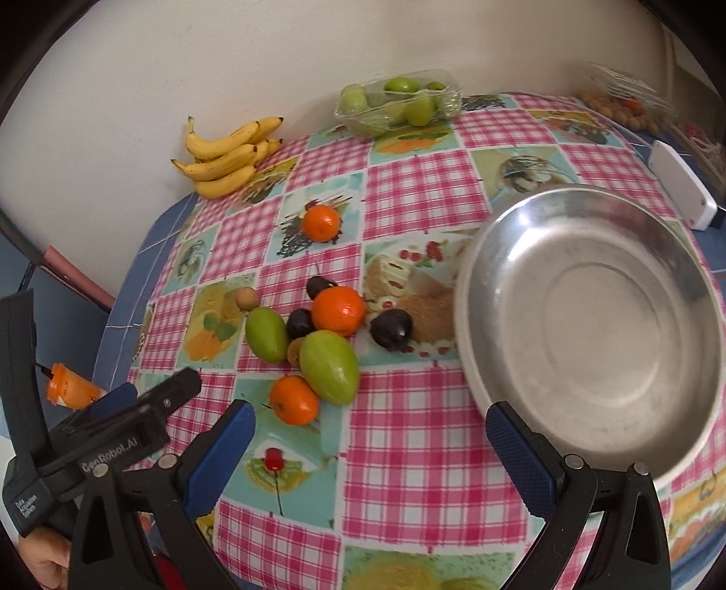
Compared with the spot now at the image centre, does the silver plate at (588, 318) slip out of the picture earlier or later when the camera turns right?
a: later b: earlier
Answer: a
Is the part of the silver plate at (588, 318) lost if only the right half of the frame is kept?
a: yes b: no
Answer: b
